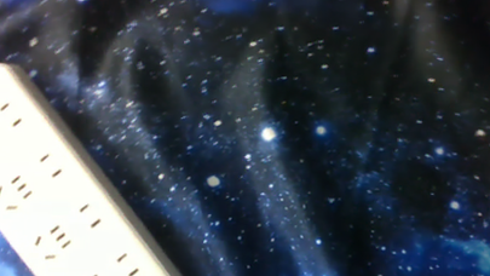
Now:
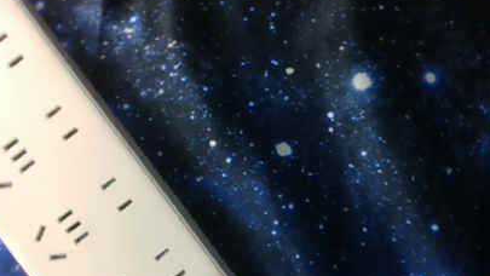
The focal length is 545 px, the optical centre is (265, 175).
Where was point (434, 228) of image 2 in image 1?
[318, 242]
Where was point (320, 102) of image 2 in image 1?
[240, 146]
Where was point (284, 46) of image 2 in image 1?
[214, 105]
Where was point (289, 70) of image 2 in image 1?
[217, 123]
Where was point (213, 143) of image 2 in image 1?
[161, 176]
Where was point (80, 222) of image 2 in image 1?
[65, 233]
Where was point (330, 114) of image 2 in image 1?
[248, 156]
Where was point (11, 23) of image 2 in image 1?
[12, 95]
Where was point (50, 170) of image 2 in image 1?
[43, 197]
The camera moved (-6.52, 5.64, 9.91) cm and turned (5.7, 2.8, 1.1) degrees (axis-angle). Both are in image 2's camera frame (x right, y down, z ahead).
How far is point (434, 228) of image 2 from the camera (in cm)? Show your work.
Same point in image 1: (318, 242)
Lens distortion: small
With the camera's turn undone = (318, 242) rotated by (-5.7, -2.8, -1.1) degrees = (294, 297)
Disparity in x = 294 - 434 = -140 px
Pixels from centre = 294 - 265 = 29 px
Depth = (focal length × move right - pixels from centre × move ahead) / disparity = (545 × (-6.52) - 29 × 9.91) / (-140) = (-3553.4 - 287.39) / (-140) = -3840.79 / (-140) = 27.4 cm
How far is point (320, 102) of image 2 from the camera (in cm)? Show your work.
Same point in image 1: (240, 146)
Lens distortion: small
With the camera's turn undone = (240, 146) rotated by (-5.7, -2.8, -1.1) degrees = (213, 201)
Disparity in x = 213 - 320 = -107 px
Pixels from centre = 213 - 265 = -52 px
Depth = (focal length × move right - pixels from centre × move ahead) / disparity = (545 × (-6.52) - (-52) × 9.91) / (-107) = (-3553.4 - (-515.32)) / (-107) = -3038.08 / (-107) = 28.4 cm
